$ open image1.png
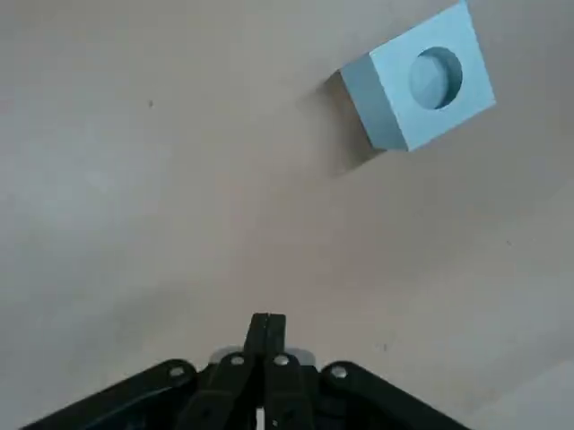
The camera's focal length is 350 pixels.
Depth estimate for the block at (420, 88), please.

30.3 centimeters

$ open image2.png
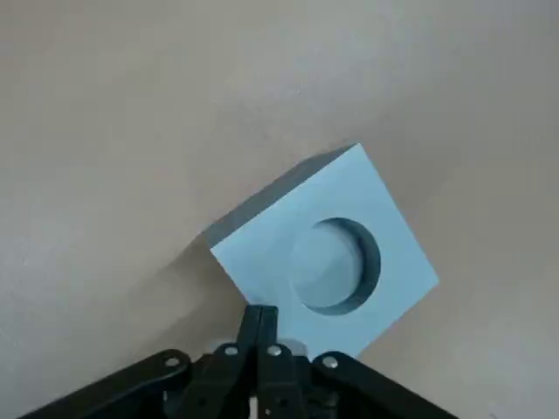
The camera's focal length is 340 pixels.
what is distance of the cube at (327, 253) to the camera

18.1 centimeters

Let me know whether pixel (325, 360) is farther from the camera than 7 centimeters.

yes

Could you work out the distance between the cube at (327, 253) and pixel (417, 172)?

13.1 centimeters

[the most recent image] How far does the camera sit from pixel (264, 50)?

23.2 centimeters

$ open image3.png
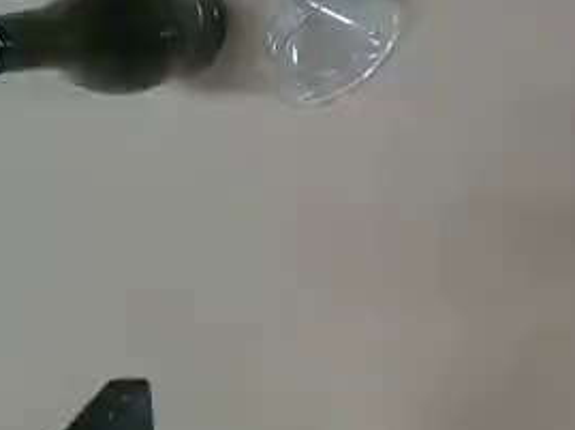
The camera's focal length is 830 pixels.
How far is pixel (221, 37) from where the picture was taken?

66.2 centimeters

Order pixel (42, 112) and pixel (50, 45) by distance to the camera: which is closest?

pixel (50, 45)

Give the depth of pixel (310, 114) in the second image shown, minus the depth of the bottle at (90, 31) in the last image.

-24.9 centimeters

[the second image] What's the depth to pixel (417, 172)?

26.7 centimeters

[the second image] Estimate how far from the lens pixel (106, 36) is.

20.8 centimeters

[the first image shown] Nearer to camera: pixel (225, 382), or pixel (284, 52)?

pixel (225, 382)

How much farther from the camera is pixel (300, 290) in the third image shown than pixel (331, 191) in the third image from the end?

33.0 centimeters

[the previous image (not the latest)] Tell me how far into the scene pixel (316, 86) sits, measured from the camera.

24.3 centimeters

